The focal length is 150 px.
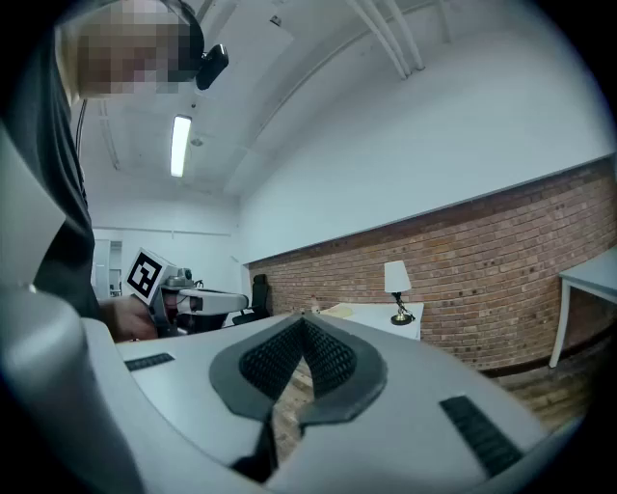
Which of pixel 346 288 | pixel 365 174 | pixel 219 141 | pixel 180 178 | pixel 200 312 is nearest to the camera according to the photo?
pixel 200 312

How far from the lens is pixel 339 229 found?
4.535 feet

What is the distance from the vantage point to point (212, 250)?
2851 millimetres

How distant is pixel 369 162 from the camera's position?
3.805 ft

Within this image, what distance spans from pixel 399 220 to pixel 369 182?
1.375ft

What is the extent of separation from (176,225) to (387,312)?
3741 mm

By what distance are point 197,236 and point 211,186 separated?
121.0 cm

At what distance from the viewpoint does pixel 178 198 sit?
97.82 inches

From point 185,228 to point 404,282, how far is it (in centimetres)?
365.7

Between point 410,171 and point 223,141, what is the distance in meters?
2.525

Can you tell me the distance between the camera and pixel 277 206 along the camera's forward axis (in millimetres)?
2164

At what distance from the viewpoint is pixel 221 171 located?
98.34 inches

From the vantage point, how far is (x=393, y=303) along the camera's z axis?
1.113 meters

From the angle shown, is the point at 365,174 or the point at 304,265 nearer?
the point at 365,174

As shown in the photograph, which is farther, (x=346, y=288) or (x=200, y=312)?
(x=346, y=288)

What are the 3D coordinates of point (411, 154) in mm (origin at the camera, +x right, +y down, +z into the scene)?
(822, -716, 906)

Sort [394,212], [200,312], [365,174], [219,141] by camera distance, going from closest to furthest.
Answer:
[200,312] < [394,212] < [365,174] < [219,141]

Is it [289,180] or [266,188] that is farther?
[266,188]

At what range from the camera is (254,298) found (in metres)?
2.503

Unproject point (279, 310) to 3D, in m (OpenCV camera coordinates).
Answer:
(-0.489, 1.111, 2.316)

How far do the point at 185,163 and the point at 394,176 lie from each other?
3.257 metres

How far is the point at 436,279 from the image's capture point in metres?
0.892

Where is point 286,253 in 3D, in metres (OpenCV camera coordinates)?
(-0.325, 0.132, 2.206)
